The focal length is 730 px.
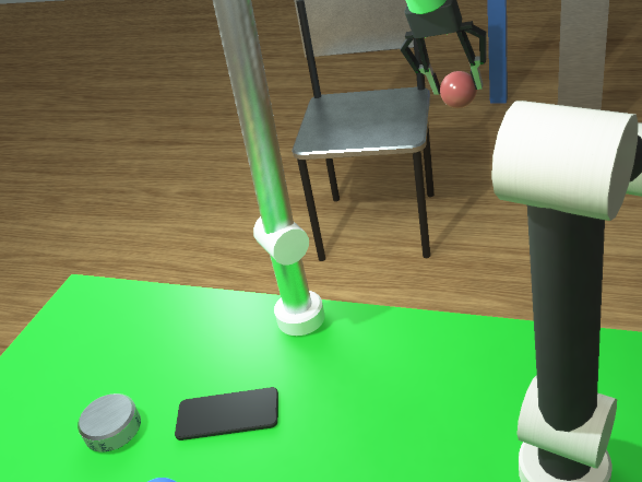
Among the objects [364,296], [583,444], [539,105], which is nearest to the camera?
[539,105]

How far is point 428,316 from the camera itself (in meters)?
1.149

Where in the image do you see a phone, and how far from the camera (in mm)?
(227, 413), 1047 mm

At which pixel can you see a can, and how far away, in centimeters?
(109, 422), 103.5 centimeters

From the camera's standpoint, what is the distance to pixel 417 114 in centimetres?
245.0

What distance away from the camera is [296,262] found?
109.8 centimetres

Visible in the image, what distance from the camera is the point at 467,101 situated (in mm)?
1121

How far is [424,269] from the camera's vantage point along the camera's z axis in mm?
2519

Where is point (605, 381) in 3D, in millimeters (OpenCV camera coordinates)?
(389, 193, 992)

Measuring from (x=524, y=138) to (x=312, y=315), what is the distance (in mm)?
652

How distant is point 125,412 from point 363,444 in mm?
347

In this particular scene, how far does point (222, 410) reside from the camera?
3.457 feet

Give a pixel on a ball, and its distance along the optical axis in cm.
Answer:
(458, 90), 110.9 cm

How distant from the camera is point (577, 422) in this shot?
2.541ft

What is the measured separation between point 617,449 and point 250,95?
642 millimetres

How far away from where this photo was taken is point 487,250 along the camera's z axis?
2543 millimetres

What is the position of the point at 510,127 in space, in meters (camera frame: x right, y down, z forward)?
(0.144, -0.086, 0.555)

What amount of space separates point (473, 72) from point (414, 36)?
4.32 inches

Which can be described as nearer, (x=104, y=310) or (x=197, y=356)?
(x=197, y=356)

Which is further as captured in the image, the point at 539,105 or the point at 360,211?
the point at 360,211
